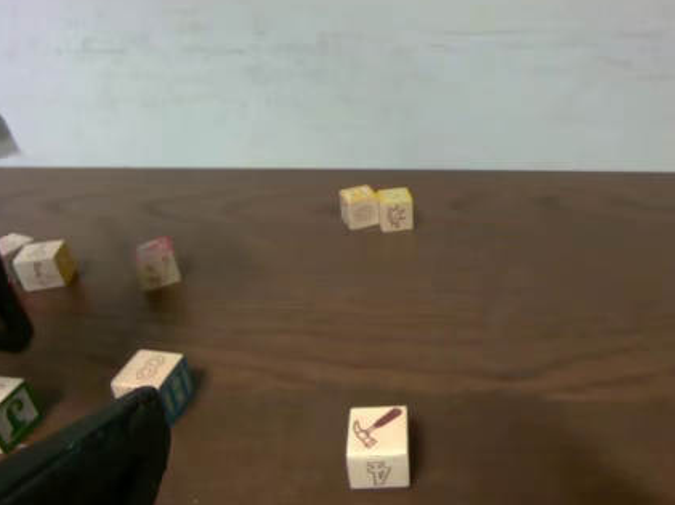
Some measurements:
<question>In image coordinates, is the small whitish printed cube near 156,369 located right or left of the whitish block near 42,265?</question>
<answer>right</answer>
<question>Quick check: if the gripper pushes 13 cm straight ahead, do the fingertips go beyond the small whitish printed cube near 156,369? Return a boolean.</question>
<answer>False</answer>
